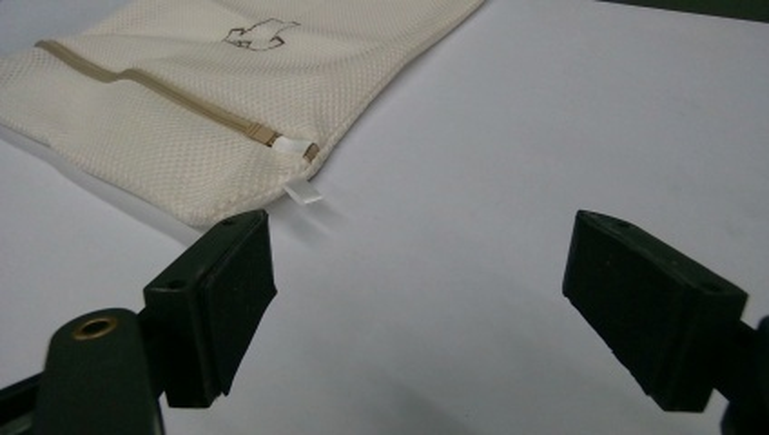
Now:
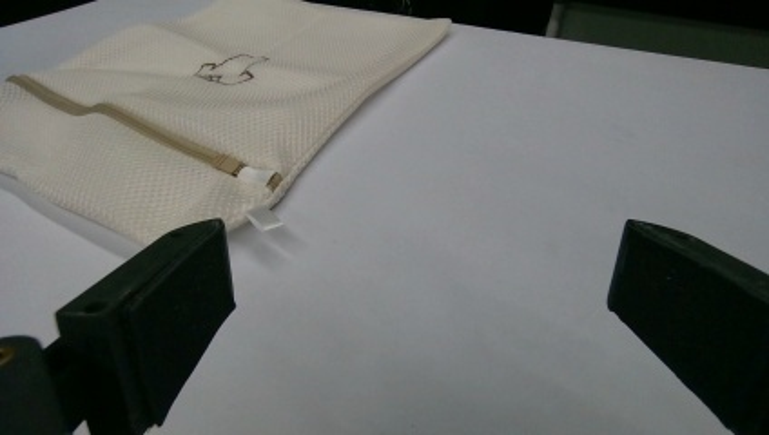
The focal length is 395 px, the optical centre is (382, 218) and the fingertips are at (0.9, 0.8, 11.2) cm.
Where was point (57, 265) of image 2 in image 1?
[90, 235]
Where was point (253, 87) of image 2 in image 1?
[284, 53]
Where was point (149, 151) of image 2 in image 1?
[181, 119]
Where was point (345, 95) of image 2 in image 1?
[383, 61]
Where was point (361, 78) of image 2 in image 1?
[399, 44]
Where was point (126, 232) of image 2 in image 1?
[160, 204]
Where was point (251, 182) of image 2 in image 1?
[287, 152]
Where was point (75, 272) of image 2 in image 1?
[109, 242]
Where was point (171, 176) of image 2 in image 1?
[204, 146]
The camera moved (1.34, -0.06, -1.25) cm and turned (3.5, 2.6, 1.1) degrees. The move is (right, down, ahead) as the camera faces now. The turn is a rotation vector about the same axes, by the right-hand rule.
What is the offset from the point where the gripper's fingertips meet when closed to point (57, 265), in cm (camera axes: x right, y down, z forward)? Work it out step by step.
Match in image 1: (90, 235)
Lens distortion: small
Corrected for the turn = (90, 235) rotated by (-3.5, -2.6, -1.1) degrees = (60, 266)
Parallax in x = 60 - 57 = 3 px, too small to triangulate
Depth ≈ 19.7 cm
Right of the camera ≈ -16.4 cm
Down from the camera ≈ 2.4 cm
From the fingertips = (right, down, depth) - fingertips = (-16.4, 2.4, 19.7) - (0.9, 0.8, 11.2) = (-17.3, 1.6, 8.5) cm
Between the fingers? no
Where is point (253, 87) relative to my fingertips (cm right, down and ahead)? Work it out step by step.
Match in image 1: (284, 53)
Lens distortion: small, but the shift is too small to rely on once the turn is undone
Depth ≈ 32.0 cm
Right of the camera ≈ -10.6 cm
Down from the camera ≈ -10.7 cm
From the fingertips = (right, down, depth) - fingertips = (-10.6, -10.7, 32.0) - (0.9, 0.8, 11.2) = (-11.5, -11.5, 20.8) cm
Between the fingers? no
